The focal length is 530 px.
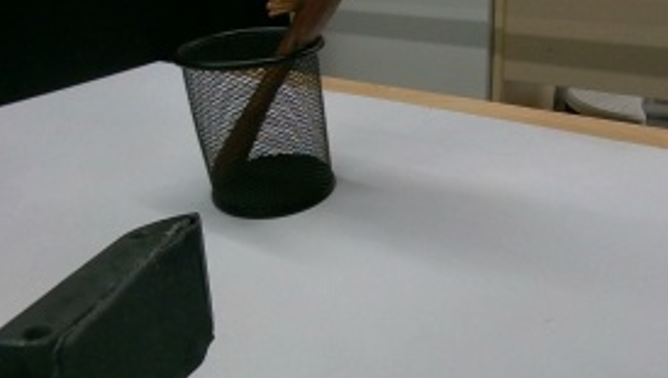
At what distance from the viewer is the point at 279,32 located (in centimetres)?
35.8

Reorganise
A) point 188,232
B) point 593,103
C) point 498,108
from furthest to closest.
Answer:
point 593,103, point 498,108, point 188,232

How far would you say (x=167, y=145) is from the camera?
0.465 metres

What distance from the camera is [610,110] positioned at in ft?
5.833

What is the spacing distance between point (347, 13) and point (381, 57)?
0.582ft

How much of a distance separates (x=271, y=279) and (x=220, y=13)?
1456 mm

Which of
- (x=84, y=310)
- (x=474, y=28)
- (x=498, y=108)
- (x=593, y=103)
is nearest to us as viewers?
(x=84, y=310)

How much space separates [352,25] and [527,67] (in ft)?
1.909

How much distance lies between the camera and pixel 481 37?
1.469 meters

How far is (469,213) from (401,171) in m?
0.074

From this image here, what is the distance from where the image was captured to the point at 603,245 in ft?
0.888

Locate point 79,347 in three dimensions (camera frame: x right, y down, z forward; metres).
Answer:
(-0.029, 0.018, 0.065)

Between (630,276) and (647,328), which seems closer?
(647,328)

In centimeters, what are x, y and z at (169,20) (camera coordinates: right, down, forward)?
(-47.5, -49.5, 164.4)

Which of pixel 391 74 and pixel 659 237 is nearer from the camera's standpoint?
pixel 659 237

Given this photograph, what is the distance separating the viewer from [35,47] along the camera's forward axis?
4.677ft

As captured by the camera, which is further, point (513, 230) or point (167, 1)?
point (167, 1)

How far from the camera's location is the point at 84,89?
64.0 centimetres

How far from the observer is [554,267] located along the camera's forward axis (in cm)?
25.9

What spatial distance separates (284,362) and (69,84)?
1.493 m

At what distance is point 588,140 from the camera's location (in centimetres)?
39.0

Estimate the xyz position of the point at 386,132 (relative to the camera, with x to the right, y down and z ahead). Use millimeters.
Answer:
(45, -47, 443)

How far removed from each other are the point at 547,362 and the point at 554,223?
4.41 inches
